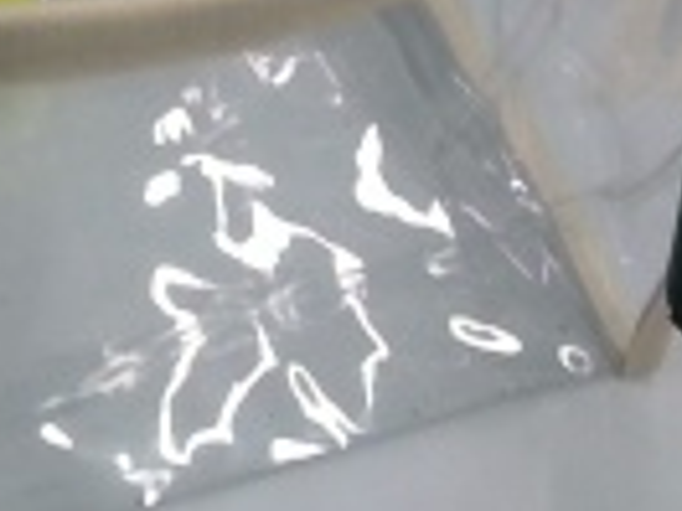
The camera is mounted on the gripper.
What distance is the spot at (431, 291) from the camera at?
0.342 m.
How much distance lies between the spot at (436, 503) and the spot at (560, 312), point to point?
0.071 m.
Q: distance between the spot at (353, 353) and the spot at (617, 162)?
0.107 m.
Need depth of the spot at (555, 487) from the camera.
0.320 m.
